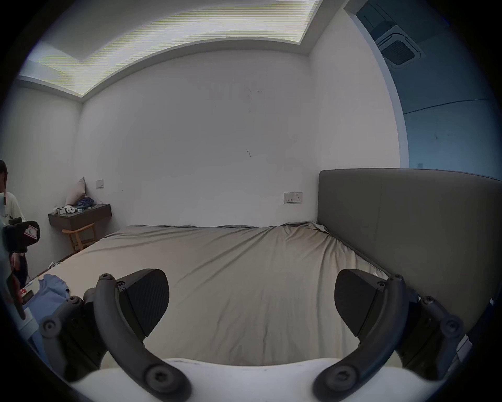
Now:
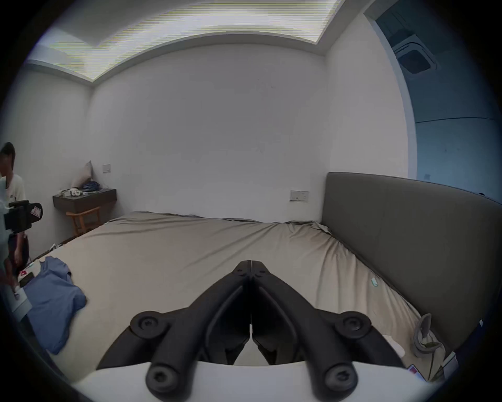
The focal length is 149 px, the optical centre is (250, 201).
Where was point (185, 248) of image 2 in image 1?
[181, 259]
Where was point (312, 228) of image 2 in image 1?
[308, 229]
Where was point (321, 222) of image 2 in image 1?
[317, 222]
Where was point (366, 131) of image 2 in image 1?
[354, 126]
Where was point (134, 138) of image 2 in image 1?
[125, 152]
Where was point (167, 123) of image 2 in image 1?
[156, 135]
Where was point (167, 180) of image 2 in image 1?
[160, 192]
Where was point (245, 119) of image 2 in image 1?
[232, 126]
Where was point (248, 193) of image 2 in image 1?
[241, 199]
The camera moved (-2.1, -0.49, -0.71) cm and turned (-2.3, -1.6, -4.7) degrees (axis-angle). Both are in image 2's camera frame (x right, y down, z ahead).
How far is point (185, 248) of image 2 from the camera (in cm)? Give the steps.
In image 1: (181, 259)
Lens distortion: too large to triangulate
Depth by eye: about 79.1 cm
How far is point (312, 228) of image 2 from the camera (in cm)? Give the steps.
In image 1: (308, 229)
Lens distortion: small
Without the rotation = (308, 229) rotated by (2.3, 1.6, 4.7) degrees = (310, 228)
Disparity in x = 310 - 312 = -2 px, too small to triangulate
Depth by eye: about 121.6 cm
